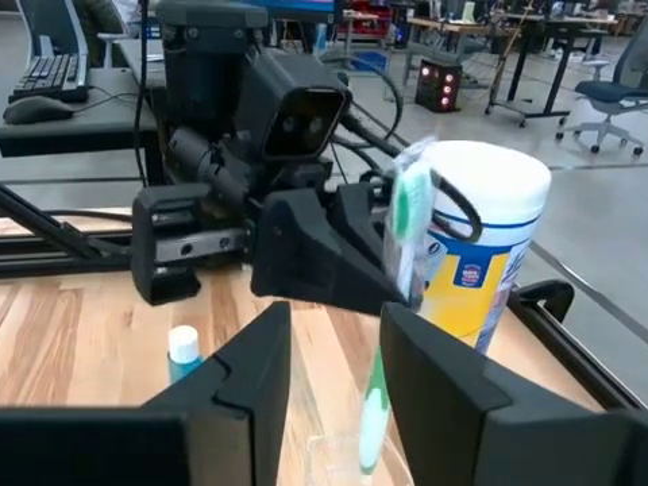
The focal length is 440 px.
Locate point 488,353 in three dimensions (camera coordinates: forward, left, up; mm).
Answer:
(481, -175, -118)

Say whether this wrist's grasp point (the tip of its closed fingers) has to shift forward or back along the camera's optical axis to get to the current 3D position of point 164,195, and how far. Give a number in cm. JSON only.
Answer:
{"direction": "forward", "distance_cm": 7.7}

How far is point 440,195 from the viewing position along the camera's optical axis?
353mm

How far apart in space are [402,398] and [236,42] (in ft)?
0.76

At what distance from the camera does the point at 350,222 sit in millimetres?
229

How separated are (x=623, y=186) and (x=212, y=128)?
3905 mm

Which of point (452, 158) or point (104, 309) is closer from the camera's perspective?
point (452, 158)

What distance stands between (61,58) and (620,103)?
4189 millimetres

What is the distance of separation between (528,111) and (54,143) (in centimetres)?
497.9

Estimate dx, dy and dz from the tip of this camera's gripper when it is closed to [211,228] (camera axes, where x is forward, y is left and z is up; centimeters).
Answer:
(10.5, 5.9, 2.6)

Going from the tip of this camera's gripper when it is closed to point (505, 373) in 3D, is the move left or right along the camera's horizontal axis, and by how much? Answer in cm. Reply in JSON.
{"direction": "right", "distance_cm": 2.6}

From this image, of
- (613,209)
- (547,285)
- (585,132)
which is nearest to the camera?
(547,285)

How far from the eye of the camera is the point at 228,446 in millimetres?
48

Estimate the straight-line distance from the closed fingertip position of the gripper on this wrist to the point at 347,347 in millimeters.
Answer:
370

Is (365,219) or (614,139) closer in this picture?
(365,219)

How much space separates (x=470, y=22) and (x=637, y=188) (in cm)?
252.9

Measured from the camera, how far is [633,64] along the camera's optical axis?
3843 millimetres

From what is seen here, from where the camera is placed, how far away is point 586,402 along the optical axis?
437 mm

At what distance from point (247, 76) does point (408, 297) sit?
13.7 centimetres

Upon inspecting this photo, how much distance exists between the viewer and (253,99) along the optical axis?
22.5cm

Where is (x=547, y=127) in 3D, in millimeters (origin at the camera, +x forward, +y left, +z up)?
(4697, -2309, 1199)

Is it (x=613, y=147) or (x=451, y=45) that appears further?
(x=451, y=45)

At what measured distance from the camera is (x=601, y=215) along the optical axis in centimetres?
296.5

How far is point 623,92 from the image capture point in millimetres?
3805

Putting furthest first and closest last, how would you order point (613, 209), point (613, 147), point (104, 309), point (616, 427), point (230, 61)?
1. point (613, 147)
2. point (613, 209)
3. point (104, 309)
4. point (230, 61)
5. point (616, 427)

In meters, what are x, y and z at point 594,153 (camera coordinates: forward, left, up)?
(4.069, -2.411, 0.803)

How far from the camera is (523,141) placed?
4220 mm
